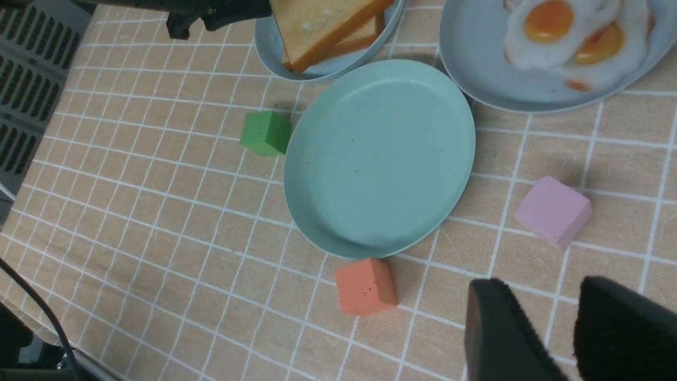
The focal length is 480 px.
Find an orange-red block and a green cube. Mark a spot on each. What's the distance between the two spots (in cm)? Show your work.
Orange-red block: at (365, 286), depth ≈ 37.0 cm
Green cube: at (266, 130), depth ≈ 47.3 cm
Difference across the image ≈ 16.5 cm
Depth difference = 47.3 - 37.0 = 10.3 cm
Straight-line distance = √(difference across the image² + depth difference²) = √(16.5² + 10.3²) = 19.5 cm
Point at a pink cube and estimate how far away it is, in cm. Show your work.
Pixel: (553, 212)
Edges: (527, 194), (580, 229)
Size in the image = √((580 - 527)² + (229 - 194)²) = 64 px
Physical size ≈ 4.2 cm
Distance from the camera = focal length × physical size / size in the image = 480 × 4.2 / 64 = 31.5 cm
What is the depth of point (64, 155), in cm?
70.0
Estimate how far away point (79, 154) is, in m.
0.68
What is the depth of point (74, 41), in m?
0.96
